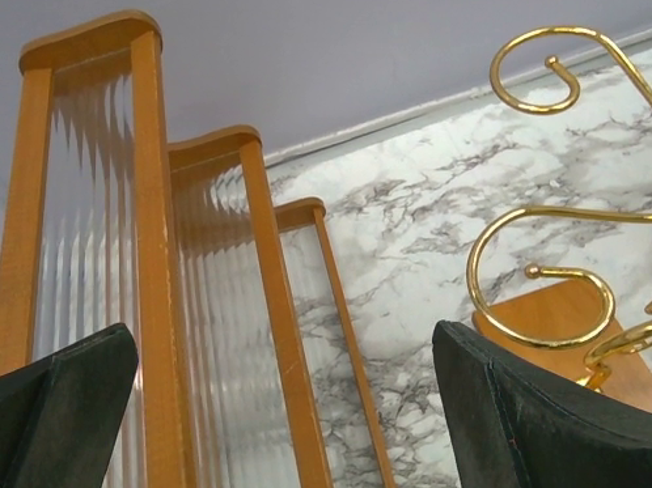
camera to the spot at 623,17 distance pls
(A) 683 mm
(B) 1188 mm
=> (A)
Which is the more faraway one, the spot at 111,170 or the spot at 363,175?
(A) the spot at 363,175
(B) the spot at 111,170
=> (A)
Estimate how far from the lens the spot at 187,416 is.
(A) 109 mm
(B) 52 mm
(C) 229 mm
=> (C)
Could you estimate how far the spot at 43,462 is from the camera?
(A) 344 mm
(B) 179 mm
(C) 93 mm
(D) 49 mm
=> (C)
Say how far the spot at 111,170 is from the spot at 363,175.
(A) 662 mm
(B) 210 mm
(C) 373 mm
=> (C)
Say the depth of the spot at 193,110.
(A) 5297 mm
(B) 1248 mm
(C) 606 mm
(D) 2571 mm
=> (C)
